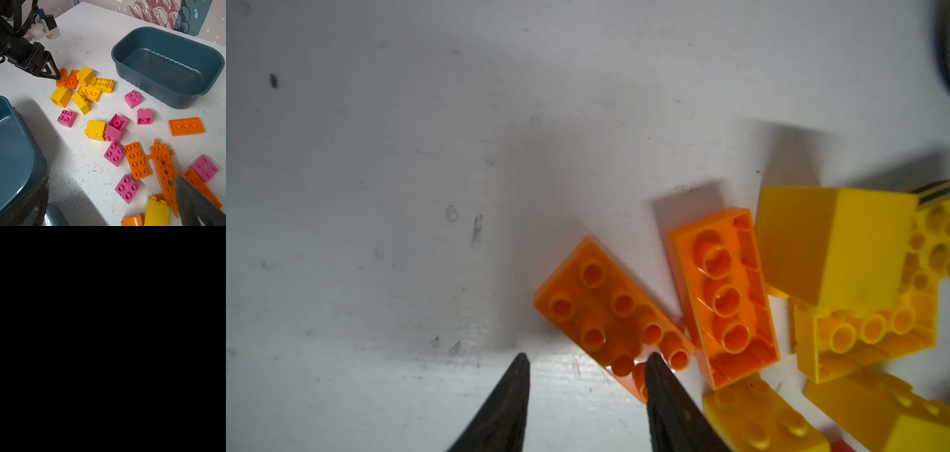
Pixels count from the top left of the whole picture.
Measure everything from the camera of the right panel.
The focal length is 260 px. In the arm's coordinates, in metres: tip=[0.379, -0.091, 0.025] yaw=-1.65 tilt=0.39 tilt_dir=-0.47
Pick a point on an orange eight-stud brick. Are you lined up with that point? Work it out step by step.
Orange eight-stud brick: pixel (602, 312)
Going straight down, the gripper lands at: (578, 343)
Offset right in the picture ~ 0.007 m
Offset up in the picture ~ 0.018 m
Picture right, in the arm's axes = (cos(yaw), sin(yaw)) = (cos(-1.65), sin(-1.65)) = (-0.079, -0.997)
Picture up, in the arm's axes = (-sin(yaw), cos(yaw)) = (0.997, -0.079)
Move = offset right * picture right + offset up * picture up = 0.007 * (-0.079, -0.997) + 0.018 * (0.997, -0.079) = (0.017, -0.008) m
Goal = tip + move = (0.379, -0.091) + (0.017, -0.008) = (0.396, -0.099) m
Length of the move = sqrt(0.017**2 + (-0.008)**2) = 0.019 m
Lined up (within 0.02 m)? 0.019 < 0.02, so yes
